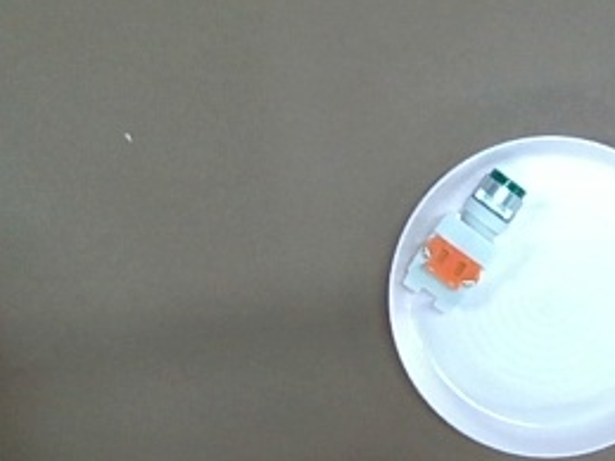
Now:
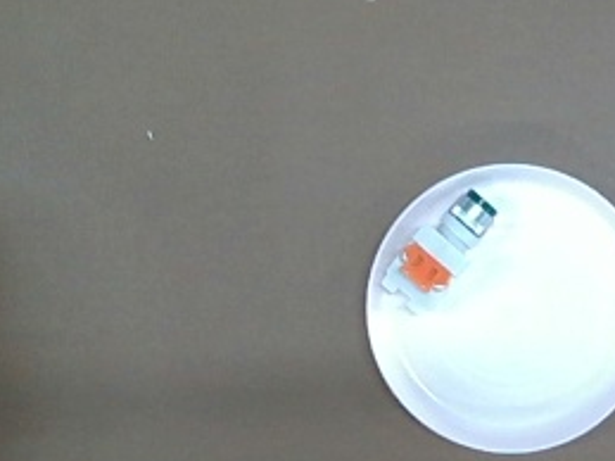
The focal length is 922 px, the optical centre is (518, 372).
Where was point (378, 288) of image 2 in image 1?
[400, 288]
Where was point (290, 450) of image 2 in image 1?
out of view
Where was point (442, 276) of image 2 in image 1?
[472, 270]
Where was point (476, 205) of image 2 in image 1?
[501, 187]
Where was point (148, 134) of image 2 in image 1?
[125, 135]
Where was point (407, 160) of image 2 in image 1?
[419, 141]
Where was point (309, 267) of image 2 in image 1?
[321, 270]
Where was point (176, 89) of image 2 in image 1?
[152, 81]
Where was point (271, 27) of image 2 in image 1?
[252, 1]
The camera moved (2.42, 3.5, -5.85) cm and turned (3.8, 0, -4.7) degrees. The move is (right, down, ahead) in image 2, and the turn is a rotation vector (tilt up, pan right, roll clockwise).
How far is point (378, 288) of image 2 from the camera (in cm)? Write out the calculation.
Match in image 1: (400, 288)
Lens distortion: small
Without the rotation = (400, 288) rotated by (-3.8, 0, 4.7) degrees = (405, 340)
Parallax in y = 340 − 288 = 52 px
Pixels from centre = 340 − 372 = -32 px
Depth = (focal length × move down − pixels from centre × move ahead) ÷ parallax = (922 × 3.5 − (-32) × (-5.85)) ÷ 52 = (3227 − 187.2) ÷ 52 = 3039.8 ÷ 52 = 58.5 cm
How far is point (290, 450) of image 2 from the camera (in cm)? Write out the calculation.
Match in image 1: out of view, so can't triangulate
Depth ≈ 61.3 cm
